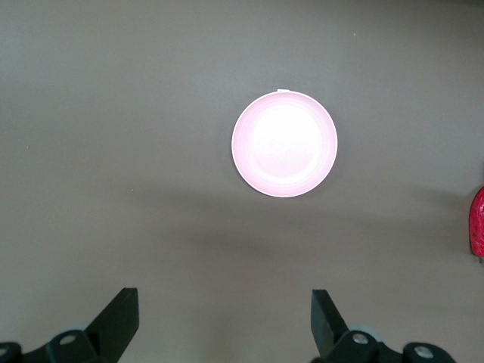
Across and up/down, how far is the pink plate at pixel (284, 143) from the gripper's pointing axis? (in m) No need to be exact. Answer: Right 0.09 meters / up 0.11 meters.
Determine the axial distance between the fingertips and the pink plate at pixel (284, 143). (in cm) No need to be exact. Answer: 41 centimeters.
